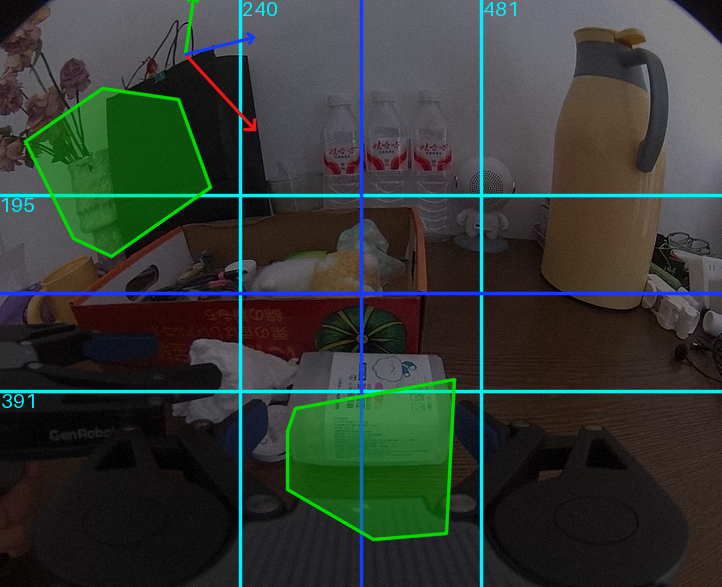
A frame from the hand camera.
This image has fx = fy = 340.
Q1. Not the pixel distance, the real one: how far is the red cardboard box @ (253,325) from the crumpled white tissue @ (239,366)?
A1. 3.1 centimetres

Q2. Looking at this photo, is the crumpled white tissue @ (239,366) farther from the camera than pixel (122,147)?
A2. Nope

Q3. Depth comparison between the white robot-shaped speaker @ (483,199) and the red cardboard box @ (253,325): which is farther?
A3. The white robot-shaped speaker

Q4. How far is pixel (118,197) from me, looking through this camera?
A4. 43.2 centimetres

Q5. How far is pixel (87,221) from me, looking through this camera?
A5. 44.9 centimetres

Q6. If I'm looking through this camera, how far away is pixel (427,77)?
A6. 38.6 centimetres

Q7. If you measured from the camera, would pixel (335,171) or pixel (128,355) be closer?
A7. Pixel (128,355)

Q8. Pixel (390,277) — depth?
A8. 35.0 centimetres

